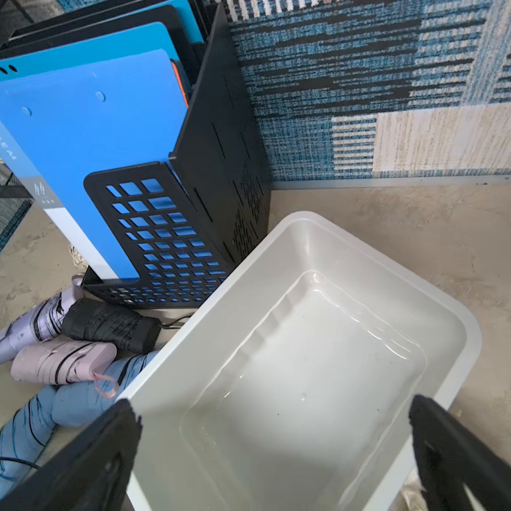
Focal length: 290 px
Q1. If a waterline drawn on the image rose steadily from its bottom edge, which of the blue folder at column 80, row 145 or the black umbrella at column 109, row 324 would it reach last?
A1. the blue folder

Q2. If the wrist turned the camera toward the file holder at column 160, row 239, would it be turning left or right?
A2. left

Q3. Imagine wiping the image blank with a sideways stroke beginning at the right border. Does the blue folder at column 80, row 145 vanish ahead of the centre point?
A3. no

